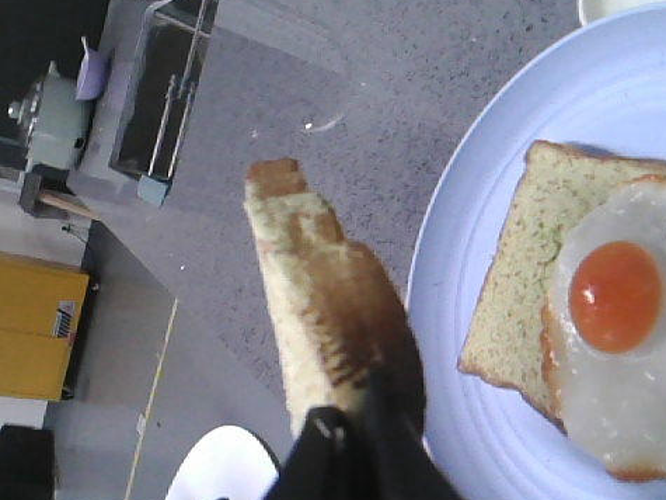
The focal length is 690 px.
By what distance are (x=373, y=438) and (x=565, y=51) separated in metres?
0.254

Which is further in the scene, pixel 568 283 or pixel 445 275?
pixel 445 275

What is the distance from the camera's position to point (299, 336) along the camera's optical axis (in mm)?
122

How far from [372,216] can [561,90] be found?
6.81 inches

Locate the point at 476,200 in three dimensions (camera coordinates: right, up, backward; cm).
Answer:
(7.4, 2.6, -35.7)

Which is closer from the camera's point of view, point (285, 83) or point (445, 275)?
point (445, 275)

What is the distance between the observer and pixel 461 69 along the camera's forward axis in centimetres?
41.5

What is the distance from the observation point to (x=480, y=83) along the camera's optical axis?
1.300ft

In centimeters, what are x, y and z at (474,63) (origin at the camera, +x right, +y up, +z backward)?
(8.3, 10.8, -40.6)

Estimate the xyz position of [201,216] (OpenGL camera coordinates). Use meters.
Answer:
(-0.153, 0.038, -0.803)

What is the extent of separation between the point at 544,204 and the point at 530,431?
10.0cm

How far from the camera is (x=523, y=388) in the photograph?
283 mm

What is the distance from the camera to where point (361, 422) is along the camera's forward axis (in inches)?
4.08

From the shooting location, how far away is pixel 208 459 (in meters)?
1.018

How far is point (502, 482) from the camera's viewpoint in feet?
0.990

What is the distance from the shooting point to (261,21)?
0.758 meters

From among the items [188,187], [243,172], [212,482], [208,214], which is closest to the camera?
[243,172]

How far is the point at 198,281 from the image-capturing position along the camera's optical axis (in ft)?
2.484

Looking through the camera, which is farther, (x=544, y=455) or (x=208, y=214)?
(x=208, y=214)

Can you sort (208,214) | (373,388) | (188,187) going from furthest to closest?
(188,187), (208,214), (373,388)

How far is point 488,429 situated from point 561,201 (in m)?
0.111

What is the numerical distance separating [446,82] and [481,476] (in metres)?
0.236

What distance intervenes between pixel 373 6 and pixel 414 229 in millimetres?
209
